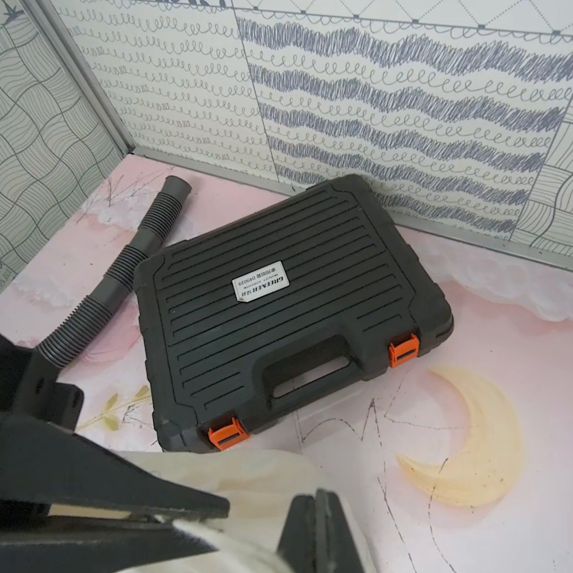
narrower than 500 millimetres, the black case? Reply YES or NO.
YES
